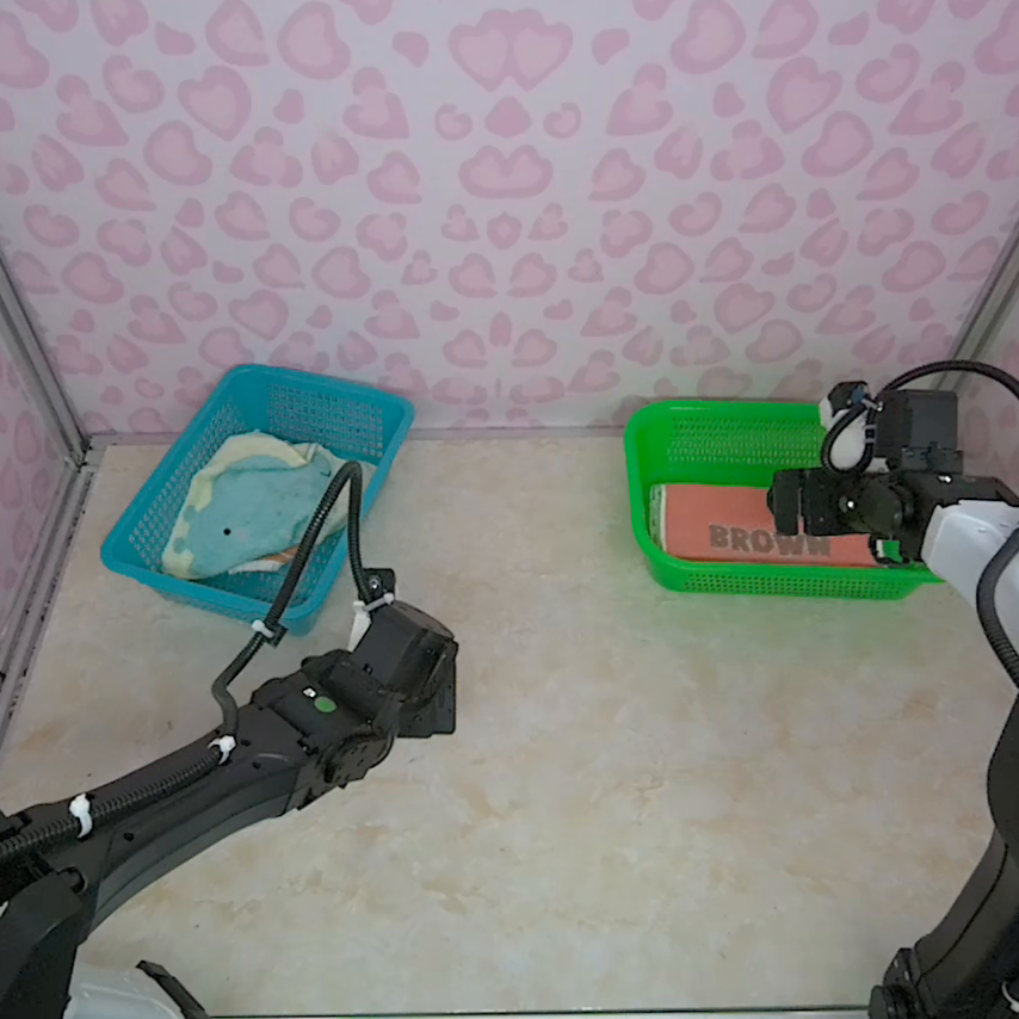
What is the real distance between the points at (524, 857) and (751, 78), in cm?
81.5
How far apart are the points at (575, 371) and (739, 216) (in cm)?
28.0
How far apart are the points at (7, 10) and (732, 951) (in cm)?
111.0
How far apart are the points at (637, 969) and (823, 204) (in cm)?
82.8
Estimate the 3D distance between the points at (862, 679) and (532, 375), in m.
0.544
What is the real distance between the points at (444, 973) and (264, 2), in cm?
92.3
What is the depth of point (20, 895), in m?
0.424
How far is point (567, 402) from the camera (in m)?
1.226
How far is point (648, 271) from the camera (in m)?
1.080
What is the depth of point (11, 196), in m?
0.990
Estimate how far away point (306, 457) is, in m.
1.151
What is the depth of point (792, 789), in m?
0.912
